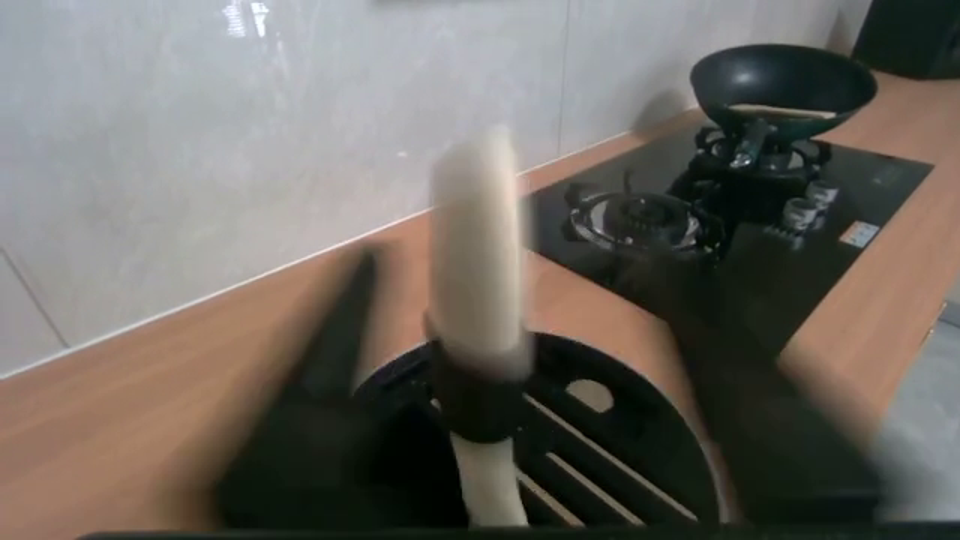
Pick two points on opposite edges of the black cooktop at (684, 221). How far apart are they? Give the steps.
Physical span ≈ 40.0 cm
Opposite edges: (537, 191), (857, 257)
Apparent span = √((857 − 537)² + (257 − 191)²) = 327 px
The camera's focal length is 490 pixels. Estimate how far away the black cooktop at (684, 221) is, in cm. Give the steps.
Distance = focal length × physical span / apparent span = 490 × 40.0 / 327 = 59.9 cm
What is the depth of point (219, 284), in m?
0.605
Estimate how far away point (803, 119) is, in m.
0.699
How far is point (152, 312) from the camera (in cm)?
56.8
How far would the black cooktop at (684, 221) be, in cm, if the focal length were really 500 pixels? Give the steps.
Distance = focal length × physical span / apparent span = 500 × 40.0 / 327 = 61.2 cm
